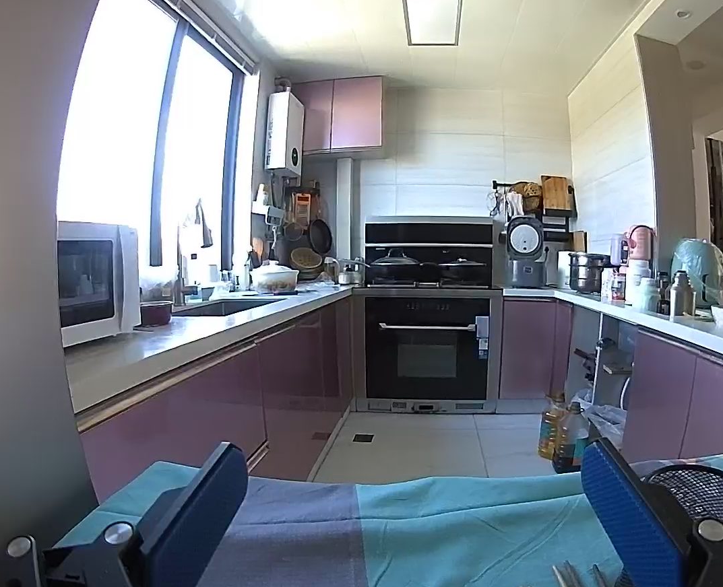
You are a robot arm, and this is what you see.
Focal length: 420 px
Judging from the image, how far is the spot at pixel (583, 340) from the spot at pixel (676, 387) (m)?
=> around 1.0 metres
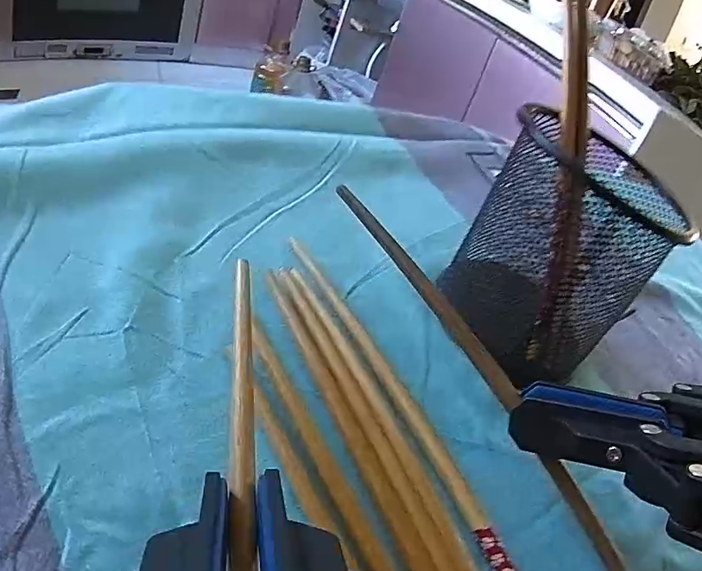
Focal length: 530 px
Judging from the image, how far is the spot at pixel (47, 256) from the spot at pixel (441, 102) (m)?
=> around 1.2 metres
